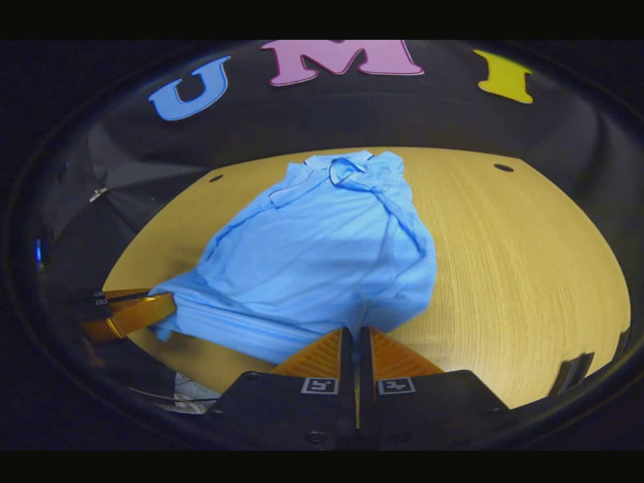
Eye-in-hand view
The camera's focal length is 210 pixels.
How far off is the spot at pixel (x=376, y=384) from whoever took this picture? approximately 6 centimeters
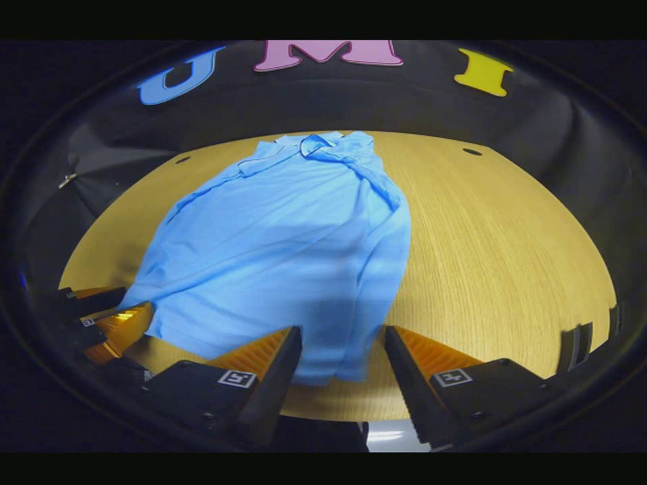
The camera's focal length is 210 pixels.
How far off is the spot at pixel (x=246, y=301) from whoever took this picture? approximately 18 centimeters
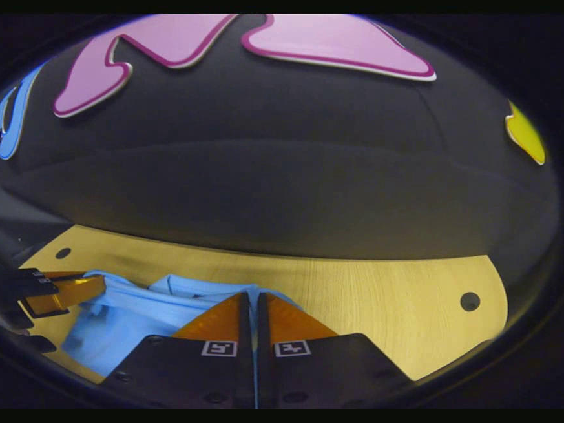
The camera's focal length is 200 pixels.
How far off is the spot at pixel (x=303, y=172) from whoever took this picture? approximately 19 centimeters
